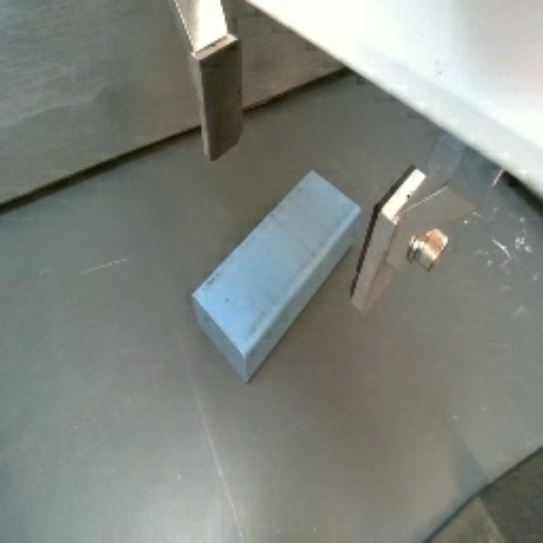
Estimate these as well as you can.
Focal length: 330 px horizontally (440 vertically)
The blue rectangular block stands 2.6 cm high.
